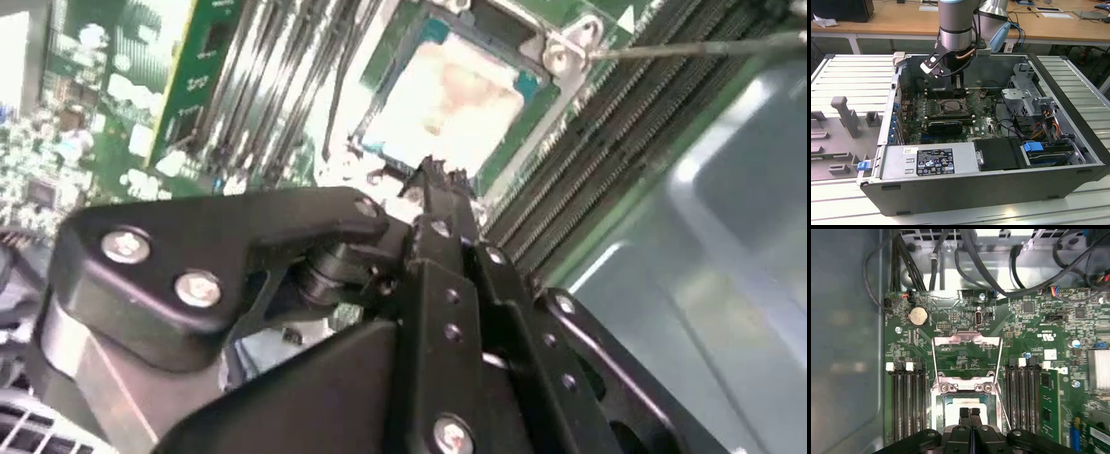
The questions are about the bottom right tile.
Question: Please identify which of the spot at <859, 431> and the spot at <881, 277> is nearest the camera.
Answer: the spot at <859, 431>

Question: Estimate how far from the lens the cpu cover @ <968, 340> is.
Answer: 205 mm

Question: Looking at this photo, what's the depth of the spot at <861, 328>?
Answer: 165 mm

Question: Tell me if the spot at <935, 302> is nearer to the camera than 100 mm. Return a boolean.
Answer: false

